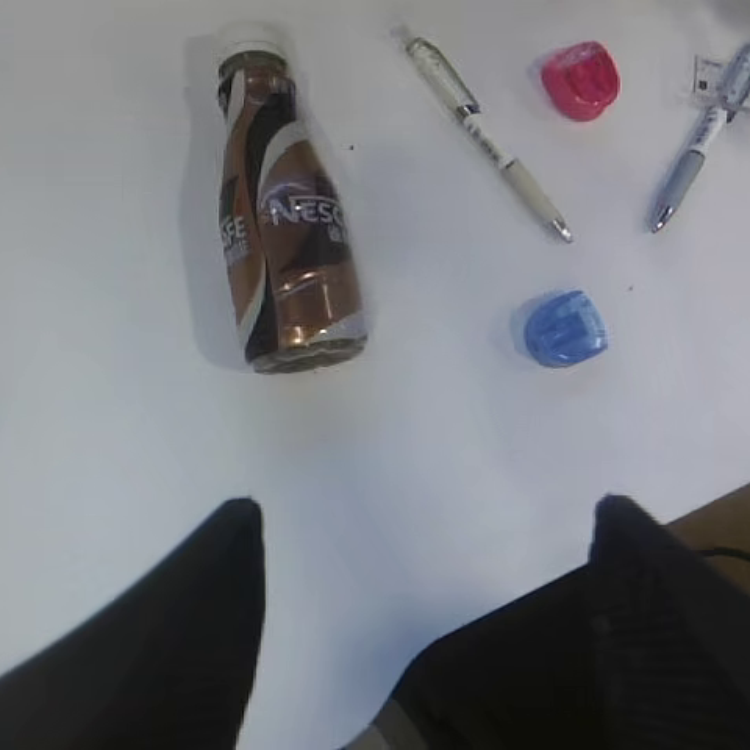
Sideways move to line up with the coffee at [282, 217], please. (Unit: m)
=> Something like 0.062 m left.
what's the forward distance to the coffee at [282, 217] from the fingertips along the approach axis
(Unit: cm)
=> Estimated 23.1 cm.
